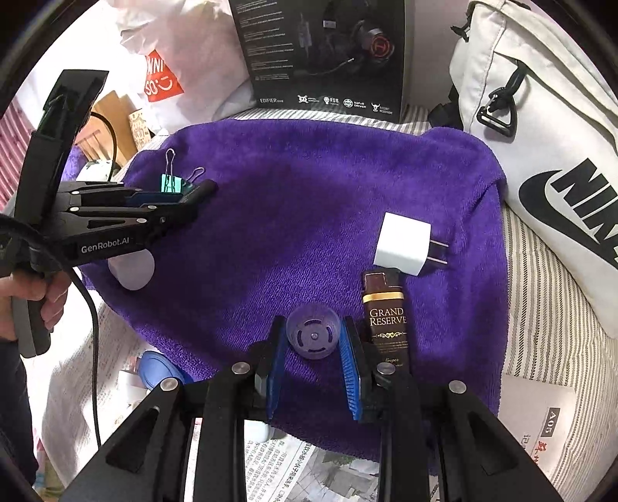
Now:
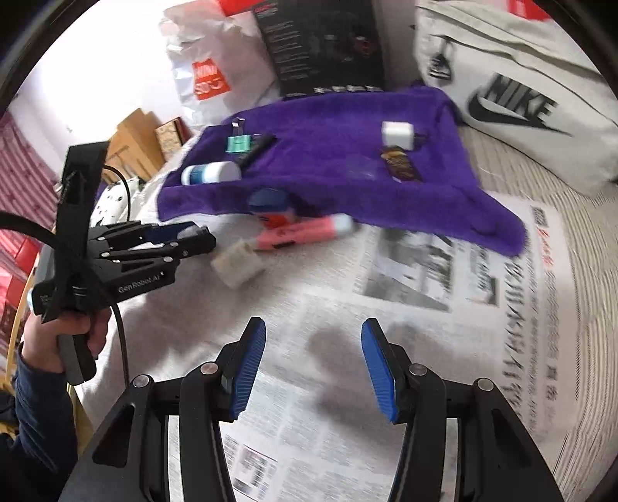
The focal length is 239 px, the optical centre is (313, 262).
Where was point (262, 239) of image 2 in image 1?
hidden
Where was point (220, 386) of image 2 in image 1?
on the gripper
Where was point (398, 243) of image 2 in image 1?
[338, 468]
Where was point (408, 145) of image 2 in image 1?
[414, 268]
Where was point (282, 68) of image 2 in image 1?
[255, 64]
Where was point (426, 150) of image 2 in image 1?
[442, 279]
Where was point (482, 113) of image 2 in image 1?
[540, 208]
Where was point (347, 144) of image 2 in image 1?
[313, 233]
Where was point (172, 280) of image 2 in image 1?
moved
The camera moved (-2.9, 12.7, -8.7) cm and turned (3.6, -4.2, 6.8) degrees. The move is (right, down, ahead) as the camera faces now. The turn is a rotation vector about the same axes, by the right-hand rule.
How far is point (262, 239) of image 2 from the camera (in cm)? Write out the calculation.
Match in image 1: hidden, so can't triangulate
Depth by eye ≈ 19.2 cm
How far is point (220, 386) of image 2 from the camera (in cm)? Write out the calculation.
Match in image 1: it moves with the camera, so can't triangulate
Depth by eye ≈ 7.1 cm
